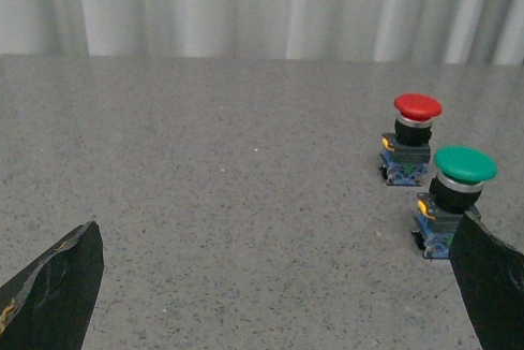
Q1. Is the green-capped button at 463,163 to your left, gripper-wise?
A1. No

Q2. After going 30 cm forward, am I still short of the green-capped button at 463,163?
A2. No

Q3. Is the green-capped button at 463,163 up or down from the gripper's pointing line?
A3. Down

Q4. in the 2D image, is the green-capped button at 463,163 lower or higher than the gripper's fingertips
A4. Higher

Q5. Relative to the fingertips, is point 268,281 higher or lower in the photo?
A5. Lower

